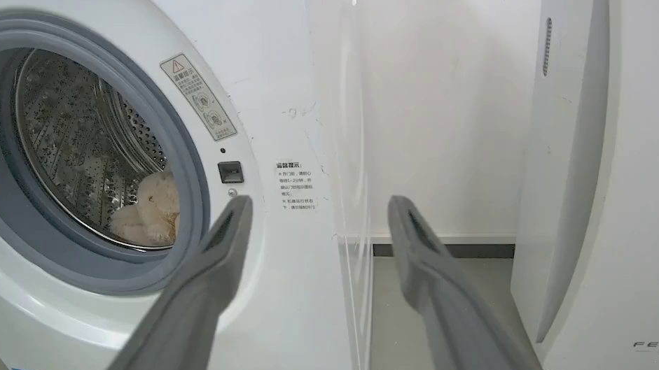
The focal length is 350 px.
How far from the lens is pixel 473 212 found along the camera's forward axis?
856mm

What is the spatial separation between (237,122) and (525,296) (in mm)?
633

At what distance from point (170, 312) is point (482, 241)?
0.927 metres

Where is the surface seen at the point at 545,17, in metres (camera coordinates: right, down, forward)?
(0.309, -0.241, 0.499)

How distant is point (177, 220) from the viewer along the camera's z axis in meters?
0.582

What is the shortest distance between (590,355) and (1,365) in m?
1.202

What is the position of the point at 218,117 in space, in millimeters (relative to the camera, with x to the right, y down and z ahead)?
(-101, -61, 307)

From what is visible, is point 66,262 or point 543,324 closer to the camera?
point 66,262

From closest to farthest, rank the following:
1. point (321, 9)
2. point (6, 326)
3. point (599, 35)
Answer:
point (321, 9) → point (599, 35) → point (6, 326)

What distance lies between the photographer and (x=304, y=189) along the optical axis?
0.303 m

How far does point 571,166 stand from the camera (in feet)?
1.524

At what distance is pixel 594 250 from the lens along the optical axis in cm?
46.2

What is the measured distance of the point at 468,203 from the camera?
84.8 centimetres

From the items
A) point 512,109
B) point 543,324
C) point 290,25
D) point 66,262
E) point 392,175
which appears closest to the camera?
point 290,25

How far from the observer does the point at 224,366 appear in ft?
1.421

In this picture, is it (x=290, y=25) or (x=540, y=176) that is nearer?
(x=290, y=25)

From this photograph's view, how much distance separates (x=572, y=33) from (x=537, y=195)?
25.6 centimetres

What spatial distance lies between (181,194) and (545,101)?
20.48 inches

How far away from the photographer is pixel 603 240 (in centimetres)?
45.2

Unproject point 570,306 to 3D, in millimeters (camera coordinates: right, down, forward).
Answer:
(358, 180, 518)

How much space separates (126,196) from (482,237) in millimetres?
822

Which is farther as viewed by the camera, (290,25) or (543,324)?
(543,324)

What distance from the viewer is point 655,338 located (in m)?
0.520
